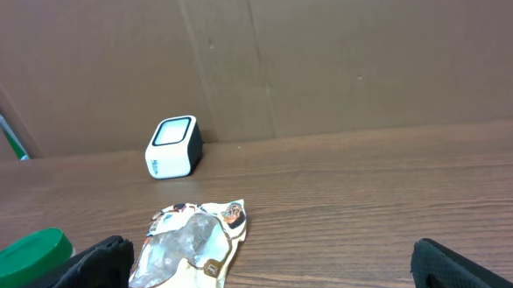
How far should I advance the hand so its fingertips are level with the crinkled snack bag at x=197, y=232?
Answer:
20.7 centimeters
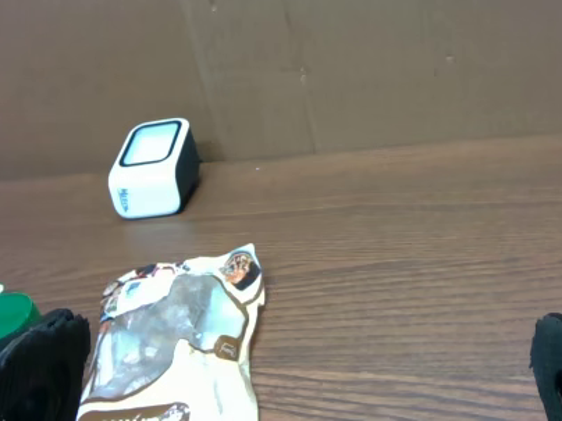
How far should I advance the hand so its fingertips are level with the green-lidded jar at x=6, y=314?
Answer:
15.4 centimeters
